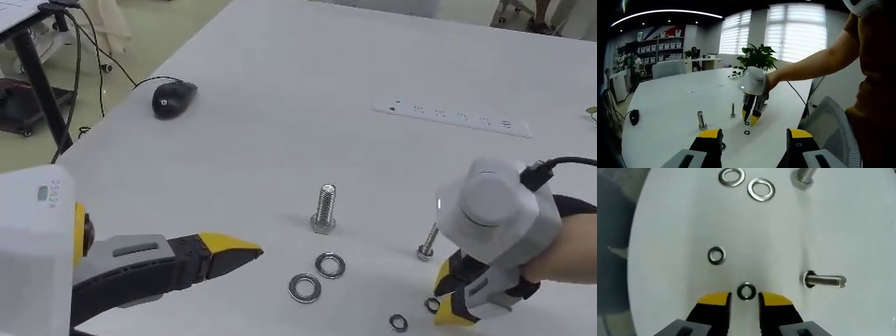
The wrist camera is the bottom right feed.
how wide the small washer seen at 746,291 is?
2 cm.
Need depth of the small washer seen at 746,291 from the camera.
12 cm.
